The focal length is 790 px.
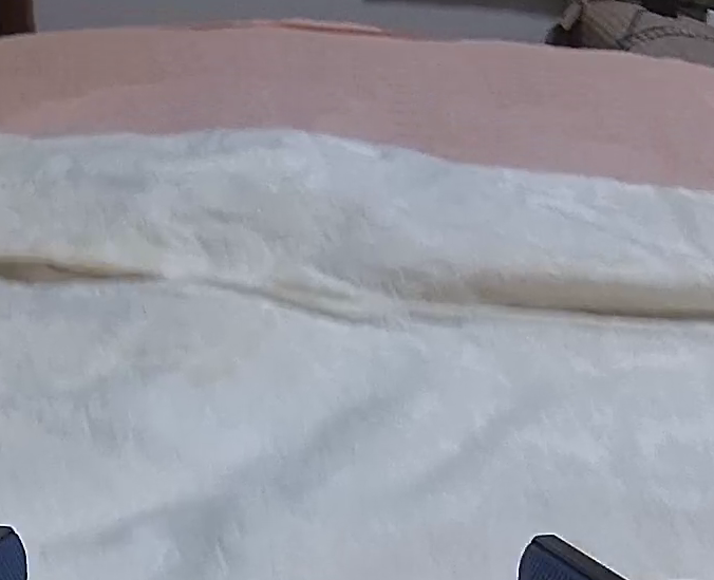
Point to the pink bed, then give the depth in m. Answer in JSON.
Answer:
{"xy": [399, 77], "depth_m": 0.604}

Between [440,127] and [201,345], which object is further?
[440,127]

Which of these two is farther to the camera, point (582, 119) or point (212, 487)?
point (582, 119)

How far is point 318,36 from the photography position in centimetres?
70.5

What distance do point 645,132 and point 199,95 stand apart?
32.1 centimetres

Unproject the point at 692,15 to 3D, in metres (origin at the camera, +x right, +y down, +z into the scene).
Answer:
(0.609, -0.499, 1.262)

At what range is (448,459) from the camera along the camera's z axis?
233 millimetres

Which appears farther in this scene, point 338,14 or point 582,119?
point 338,14

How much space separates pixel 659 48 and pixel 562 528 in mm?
1031

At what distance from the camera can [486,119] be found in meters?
0.527

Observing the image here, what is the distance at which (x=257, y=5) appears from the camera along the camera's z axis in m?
1.466

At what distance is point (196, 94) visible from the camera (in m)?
0.540

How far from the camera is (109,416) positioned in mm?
243

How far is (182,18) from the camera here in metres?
1.483

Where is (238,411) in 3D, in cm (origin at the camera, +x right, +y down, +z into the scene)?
(-3.8, 3.9, 25.0)

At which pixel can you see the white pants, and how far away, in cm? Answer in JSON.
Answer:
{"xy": [294, 405], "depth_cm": 25.5}

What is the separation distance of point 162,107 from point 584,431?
1.234 feet

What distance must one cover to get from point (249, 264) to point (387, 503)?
0.132 m

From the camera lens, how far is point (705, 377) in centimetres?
27.9
